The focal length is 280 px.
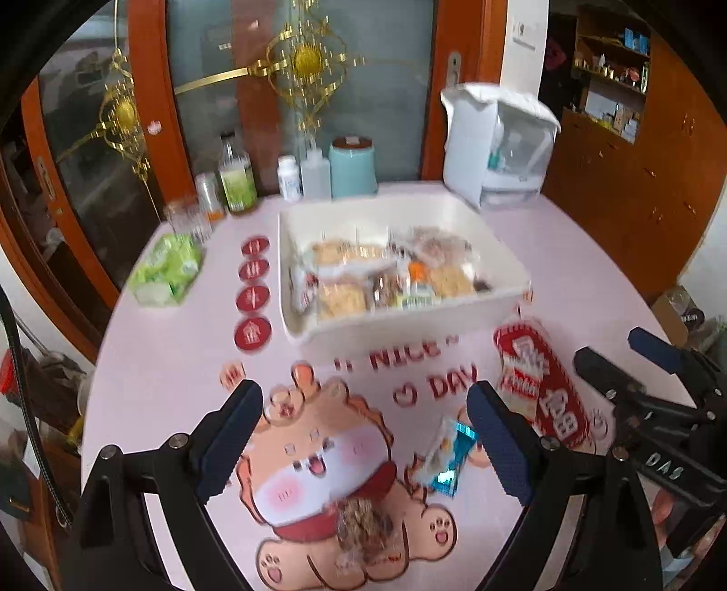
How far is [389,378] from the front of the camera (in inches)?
12.74

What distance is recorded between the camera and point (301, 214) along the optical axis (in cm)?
42.5

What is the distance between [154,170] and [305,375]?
1.971 ft

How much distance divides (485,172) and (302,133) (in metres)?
0.41

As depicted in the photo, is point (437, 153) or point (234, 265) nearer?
point (234, 265)

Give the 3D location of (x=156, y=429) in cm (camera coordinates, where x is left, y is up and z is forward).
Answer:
(25.8, -15.3, 25.9)

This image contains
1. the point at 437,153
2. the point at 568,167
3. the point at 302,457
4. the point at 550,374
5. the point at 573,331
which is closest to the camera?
the point at 302,457

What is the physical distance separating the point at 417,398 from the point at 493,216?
0.49 meters

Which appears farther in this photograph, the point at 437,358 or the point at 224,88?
the point at 224,88

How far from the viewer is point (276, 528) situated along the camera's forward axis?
20.6cm

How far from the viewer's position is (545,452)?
0.204ft

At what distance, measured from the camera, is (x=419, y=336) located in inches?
13.38

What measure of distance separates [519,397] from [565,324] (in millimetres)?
192

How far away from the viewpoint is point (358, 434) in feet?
0.92

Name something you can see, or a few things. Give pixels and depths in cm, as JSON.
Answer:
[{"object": "white tray", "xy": [409, 329], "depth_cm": 31.8}, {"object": "red-and-white packet", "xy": [520, 386], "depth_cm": 29.6}, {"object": "teal canister", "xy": [353, 165], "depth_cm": 52.2}, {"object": "blue packet", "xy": [447, 459], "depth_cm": 24.2}, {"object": "green tissue pack", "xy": [165, 270], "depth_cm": 38.9}]

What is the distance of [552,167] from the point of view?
1658mm

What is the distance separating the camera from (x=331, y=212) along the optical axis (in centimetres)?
43.4

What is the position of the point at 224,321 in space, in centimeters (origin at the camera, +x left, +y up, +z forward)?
(19.8, -1.9, 37.3)
